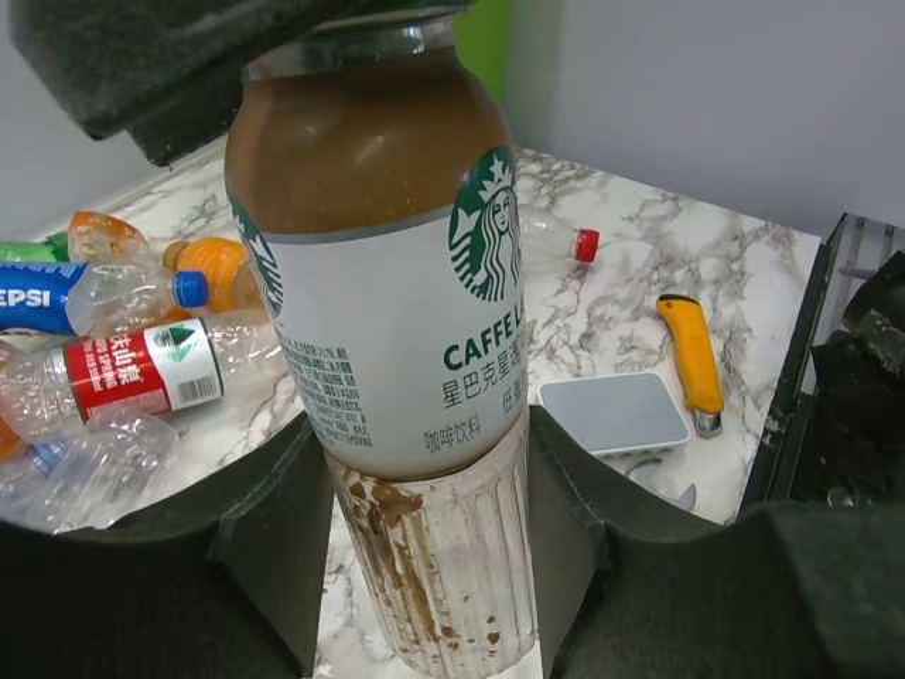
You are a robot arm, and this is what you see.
[request] Would the gripper fingertips be able to reach the blue label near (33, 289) by moving at most 0.2 metres in a straight line? Yes or no?
[reply] no
[request] Gripper needs clearance from the bottle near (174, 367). Right or left?
[reply] right
[request] If the camera-carrying gripper advances 0.29 metres, do the fingertips stop short of the point even with the bottle? Yes or no?
[reply] no
